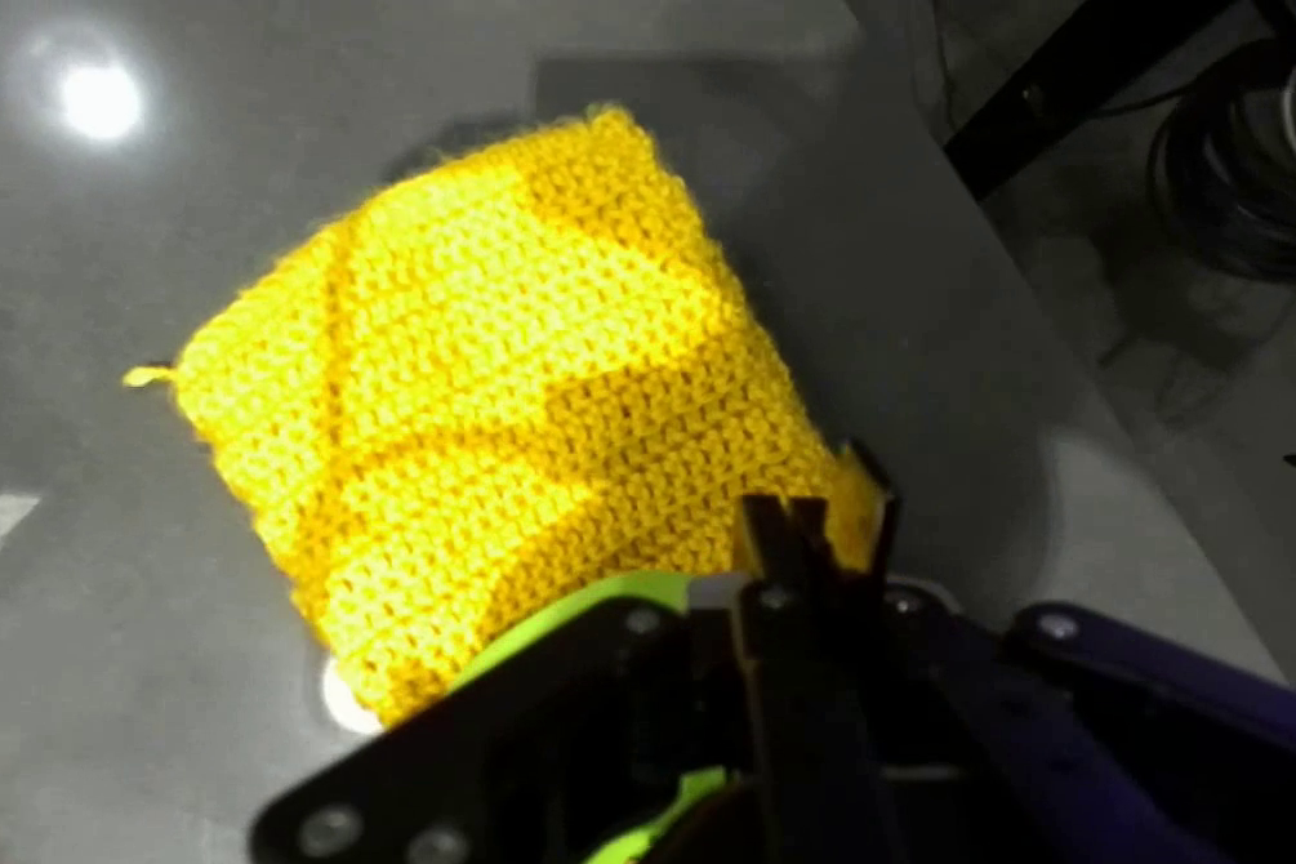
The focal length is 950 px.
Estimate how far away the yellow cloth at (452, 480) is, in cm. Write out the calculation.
Actual size ≈ 16.5 cm
Edge pixels: (289, 579), (747, 302)
Size in the image = √((747 − 289)² + (579 − 302)²) = 535 px
Distance from the camera = focal length × actual size / size in the image = 950 × 16.5 / 535 = 29.3 cm
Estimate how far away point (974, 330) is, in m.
0.32
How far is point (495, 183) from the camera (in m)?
0.29
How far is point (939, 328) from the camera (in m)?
0.32
